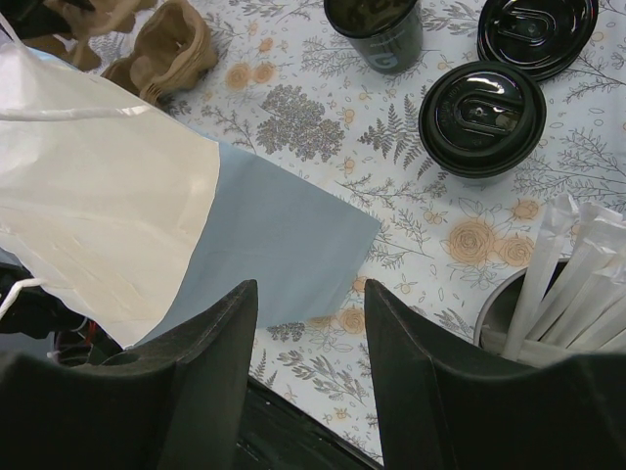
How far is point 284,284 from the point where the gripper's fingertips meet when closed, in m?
0.138

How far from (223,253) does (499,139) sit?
0.207m

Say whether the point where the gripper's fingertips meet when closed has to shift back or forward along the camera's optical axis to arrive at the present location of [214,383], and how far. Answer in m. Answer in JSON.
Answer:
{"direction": "back", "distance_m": 0.062}

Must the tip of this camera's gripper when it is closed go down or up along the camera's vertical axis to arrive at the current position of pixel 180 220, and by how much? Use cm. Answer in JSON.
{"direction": "up", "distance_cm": 2.7}

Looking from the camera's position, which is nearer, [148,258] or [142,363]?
[142,363]

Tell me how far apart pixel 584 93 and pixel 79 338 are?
701 mm

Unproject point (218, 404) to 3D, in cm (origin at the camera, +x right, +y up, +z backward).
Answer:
(-2.2, -3.9, -9.0)

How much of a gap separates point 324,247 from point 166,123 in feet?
0.545

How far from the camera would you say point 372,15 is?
41.1 cm

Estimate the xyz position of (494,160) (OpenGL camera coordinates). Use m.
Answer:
(0.132, 0.058, -0.278)

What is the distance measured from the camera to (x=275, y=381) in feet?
1.430

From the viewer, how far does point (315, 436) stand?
408 mm

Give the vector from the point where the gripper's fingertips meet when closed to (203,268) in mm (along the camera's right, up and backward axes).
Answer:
(-53, 5, -41)

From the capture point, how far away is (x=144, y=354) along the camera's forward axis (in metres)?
0.077

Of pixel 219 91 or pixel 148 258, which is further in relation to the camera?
pixel 219 91

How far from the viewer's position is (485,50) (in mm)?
345

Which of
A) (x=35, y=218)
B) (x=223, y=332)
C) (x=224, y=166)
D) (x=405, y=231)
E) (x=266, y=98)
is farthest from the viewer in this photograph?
(x=266, y=98)

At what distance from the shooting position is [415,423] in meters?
0.074

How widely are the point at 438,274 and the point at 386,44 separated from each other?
22.2 centimetres

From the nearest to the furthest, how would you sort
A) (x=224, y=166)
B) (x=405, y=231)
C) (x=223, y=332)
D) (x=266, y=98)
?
1. (x=223, y=332)
2. (x=224, y=166)
3. (x=405, y=231)
4. (x=266, y=98)

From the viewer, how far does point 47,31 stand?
395mm

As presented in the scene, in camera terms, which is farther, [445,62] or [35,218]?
[445,62]

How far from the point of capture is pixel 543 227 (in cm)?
17.5

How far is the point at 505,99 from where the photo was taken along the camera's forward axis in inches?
10.63

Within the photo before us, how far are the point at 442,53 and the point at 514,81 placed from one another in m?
0.157

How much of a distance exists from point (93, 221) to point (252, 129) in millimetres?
324

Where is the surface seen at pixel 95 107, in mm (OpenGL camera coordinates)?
(-113, 69, -198)
